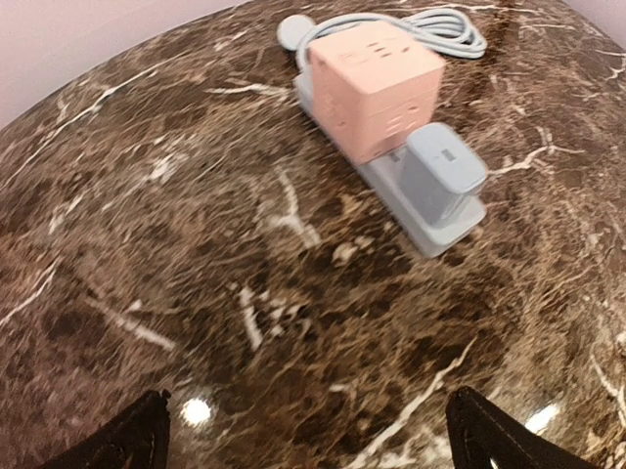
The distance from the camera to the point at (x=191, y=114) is 28 cm.
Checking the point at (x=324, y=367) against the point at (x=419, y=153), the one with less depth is the point at (x=419, y=153).
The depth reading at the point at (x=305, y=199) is 23 cm.
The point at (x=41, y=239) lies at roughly 24 cm from the camera.
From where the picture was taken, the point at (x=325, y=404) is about 17 cm away.
